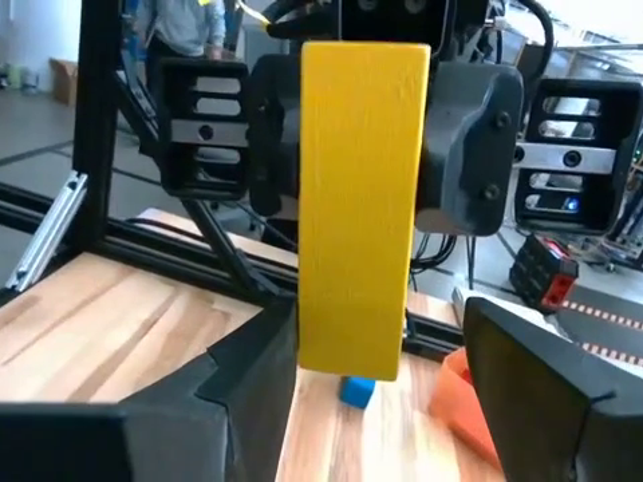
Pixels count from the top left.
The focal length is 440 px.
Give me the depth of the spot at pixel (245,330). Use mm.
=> roughly 85mm
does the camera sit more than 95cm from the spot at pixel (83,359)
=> no
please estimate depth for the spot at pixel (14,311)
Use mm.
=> roughly 456mm
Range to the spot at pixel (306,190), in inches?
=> roughly 3.8in
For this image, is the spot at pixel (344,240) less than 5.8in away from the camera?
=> yes
